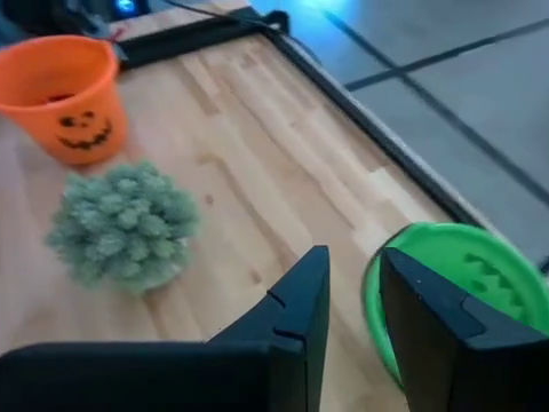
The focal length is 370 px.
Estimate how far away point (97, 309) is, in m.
0.465
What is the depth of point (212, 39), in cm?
84.6
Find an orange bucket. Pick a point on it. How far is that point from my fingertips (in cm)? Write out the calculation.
Where the fingertips would meet: at (365, 267), depth ≈ 10.9 cm
Orange bucket: at (45, 80), depth ≈ 55.8 cm
Ahead = object depth - fingertip depth = 55.8 - 10.9 = 44.9 cm
Right of the fingertips ≈ -44.0 cm
Down from the fingertips ≈ -20.5 cm
Total distance = √(ahead² + right² + down²) = √(44.9² + (-44.0)² + (-20.5)²) = 66.1 cm
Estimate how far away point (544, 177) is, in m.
1.771
